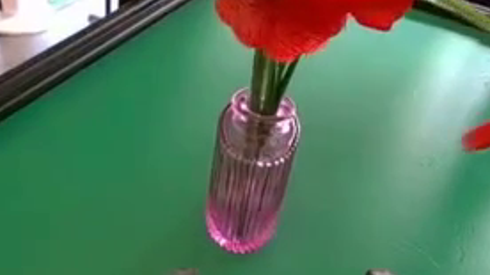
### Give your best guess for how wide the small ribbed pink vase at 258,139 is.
40 mm

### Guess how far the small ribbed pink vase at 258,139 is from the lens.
292 mm

